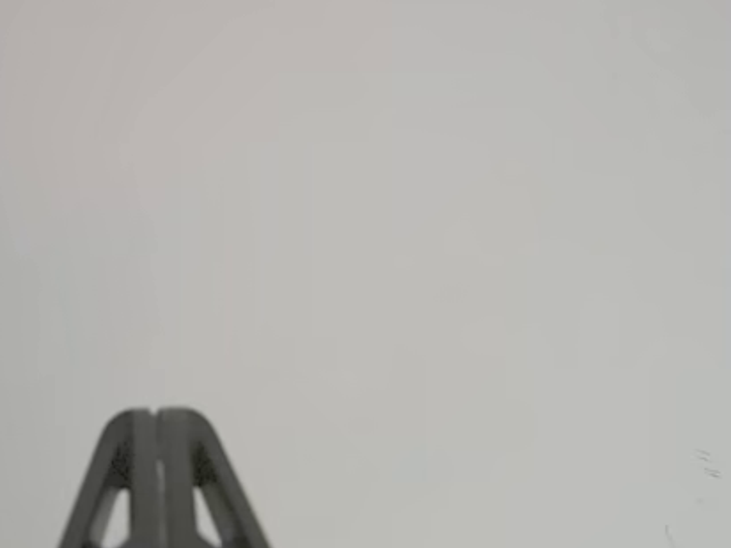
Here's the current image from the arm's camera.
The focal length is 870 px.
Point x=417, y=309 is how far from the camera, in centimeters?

63.8 cm.

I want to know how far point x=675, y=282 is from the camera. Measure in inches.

25.1 in or so.

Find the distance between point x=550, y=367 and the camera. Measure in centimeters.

Looks like 66.9 cm.

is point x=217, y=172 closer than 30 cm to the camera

No

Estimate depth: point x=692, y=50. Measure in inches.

The camera is 21.9 in from point x=692, y=50.

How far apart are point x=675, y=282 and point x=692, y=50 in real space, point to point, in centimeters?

I get 15.8 cm.

